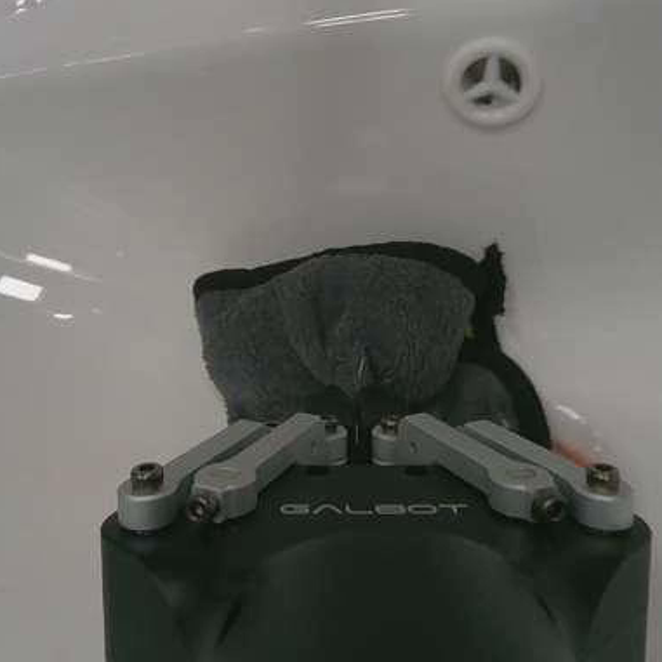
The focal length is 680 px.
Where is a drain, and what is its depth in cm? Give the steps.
Pixel: (492, 84)
Opposite edges: (443, 82), (539, 82)
Apparent span = 539 - 443 = 96 px
Real span ≈ 3.0 cm
Distance = focal length * real span / apparent span = 680 * 3.0 / 96 = 21.2 cm
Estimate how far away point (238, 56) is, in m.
0.234
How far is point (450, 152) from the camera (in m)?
0.228
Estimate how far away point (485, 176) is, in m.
0.226
